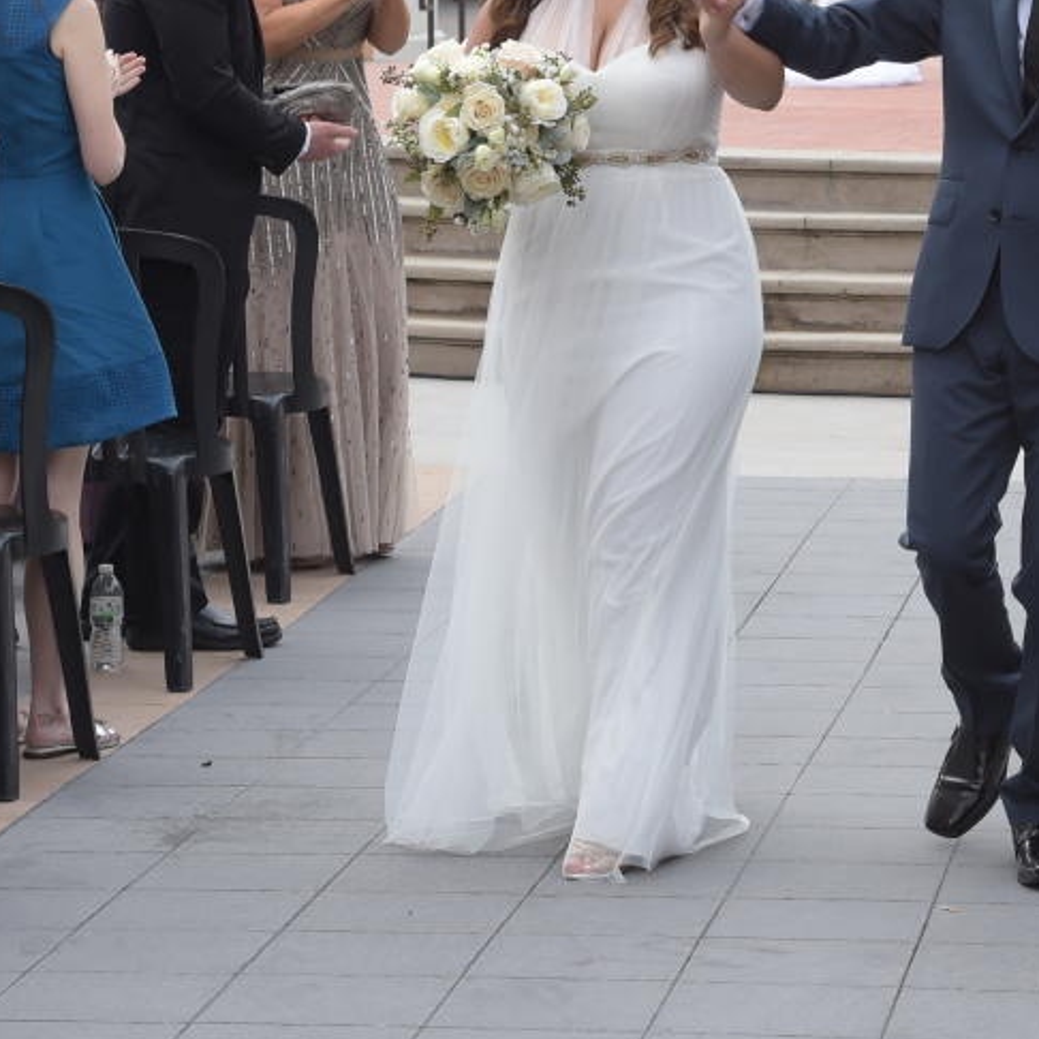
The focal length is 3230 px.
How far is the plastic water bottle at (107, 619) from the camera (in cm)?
739.6
